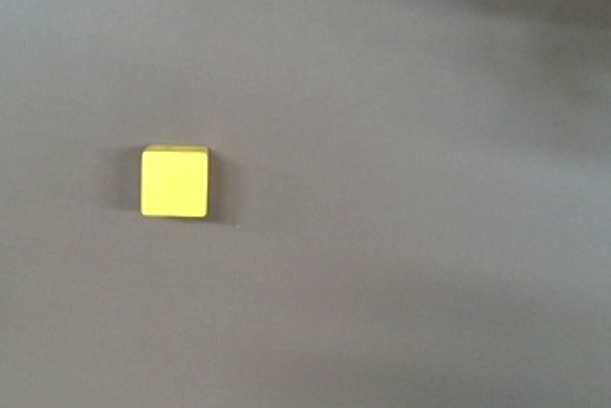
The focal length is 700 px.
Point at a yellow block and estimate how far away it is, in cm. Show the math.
Pixel: (173, 179)
Endpoints: (174, 147), (174, 215)
Size in the image = 215 - 147 = 68 px
Real size ~ 5.2 cm
Distance = focal length * real size / size in the image = 700 * 5.2 / 68 = 53.5 cm
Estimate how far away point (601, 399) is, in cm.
60.4
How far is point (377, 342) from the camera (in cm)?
60.1
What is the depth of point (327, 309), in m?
0.596
